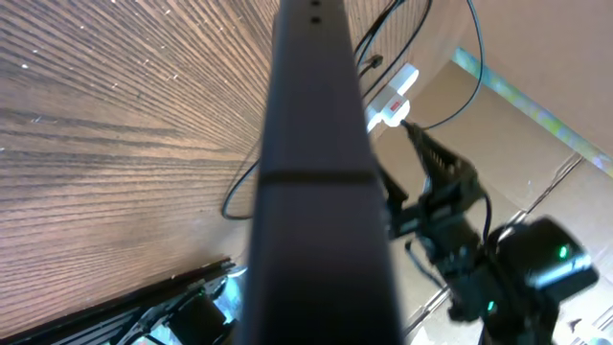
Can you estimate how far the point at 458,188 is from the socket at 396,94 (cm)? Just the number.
27.8
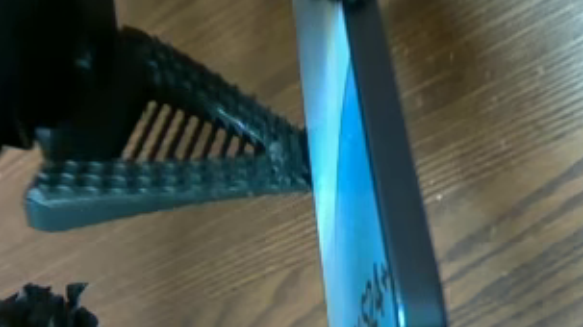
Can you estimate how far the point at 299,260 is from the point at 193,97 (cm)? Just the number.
13.4
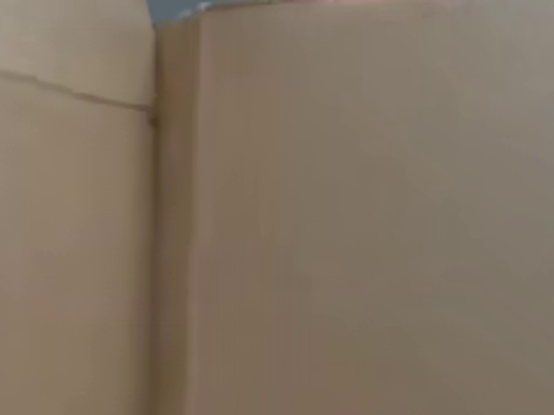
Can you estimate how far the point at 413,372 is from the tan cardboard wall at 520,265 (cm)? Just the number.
14.9
